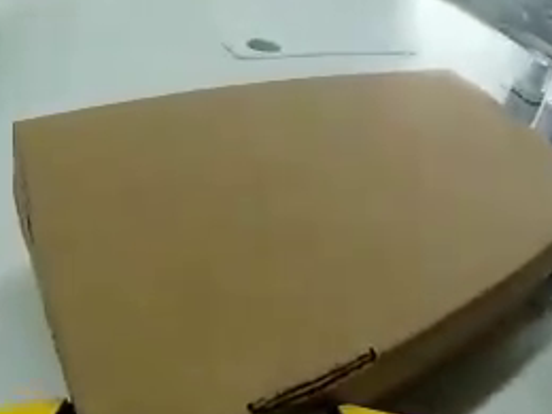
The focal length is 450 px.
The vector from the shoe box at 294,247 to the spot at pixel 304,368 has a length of 0.04 m.
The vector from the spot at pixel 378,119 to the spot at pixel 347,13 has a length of 0.57 m.
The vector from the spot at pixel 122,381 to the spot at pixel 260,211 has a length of 0.07 m.
